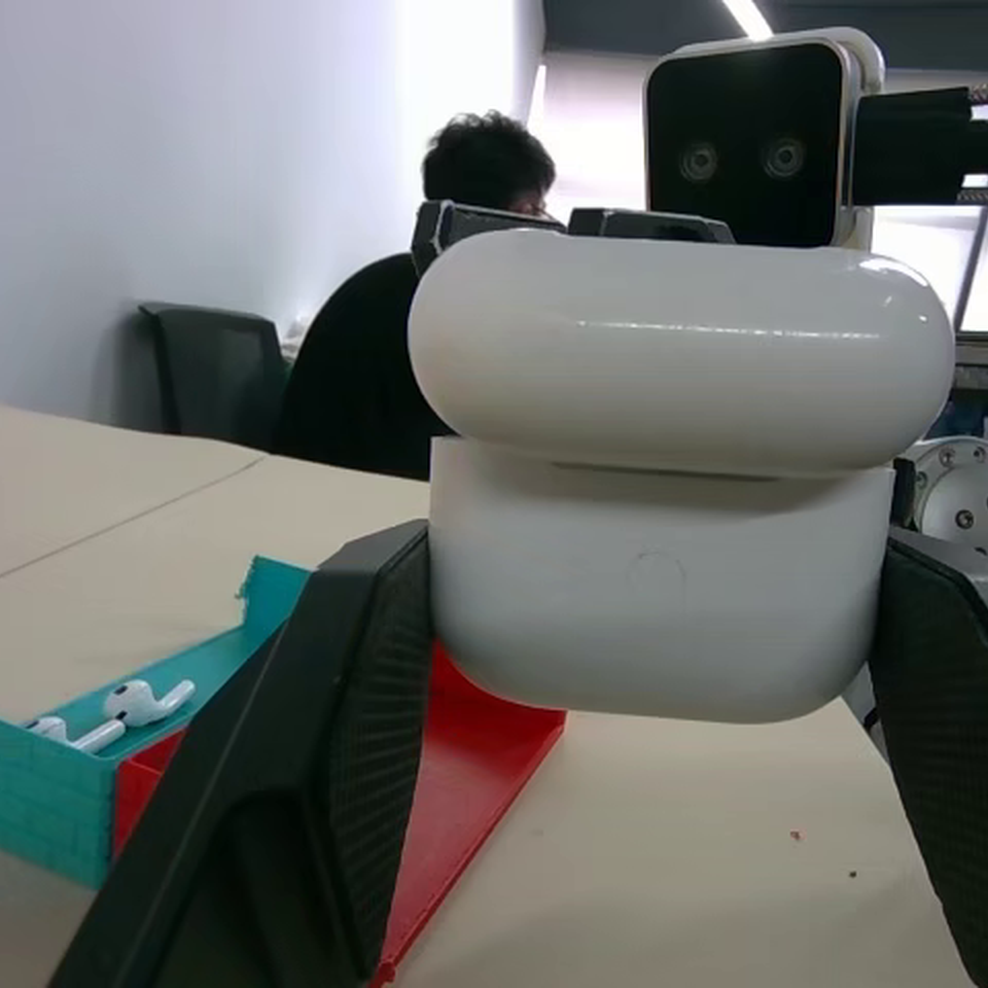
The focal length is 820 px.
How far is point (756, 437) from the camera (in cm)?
7.6
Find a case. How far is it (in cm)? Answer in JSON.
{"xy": [676, 538], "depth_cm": 8.4}
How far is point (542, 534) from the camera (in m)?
0.09
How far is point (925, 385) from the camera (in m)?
0.07
